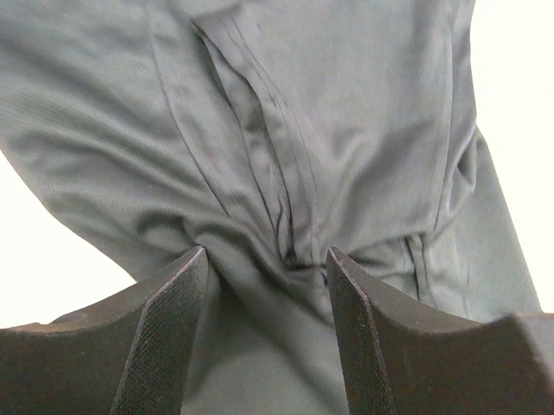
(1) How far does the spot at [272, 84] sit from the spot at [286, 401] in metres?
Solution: 0.166 metres
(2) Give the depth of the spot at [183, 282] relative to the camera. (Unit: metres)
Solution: 0.112 metres
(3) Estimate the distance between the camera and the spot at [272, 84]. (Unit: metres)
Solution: 0.174 metres
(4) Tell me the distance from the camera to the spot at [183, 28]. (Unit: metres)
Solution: 0.173 metres
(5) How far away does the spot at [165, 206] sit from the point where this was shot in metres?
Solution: 0.159 metres
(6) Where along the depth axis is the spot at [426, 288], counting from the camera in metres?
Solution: 0.181 metres
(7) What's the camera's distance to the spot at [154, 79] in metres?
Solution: 0.168 metres
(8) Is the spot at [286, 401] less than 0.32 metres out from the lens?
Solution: yes
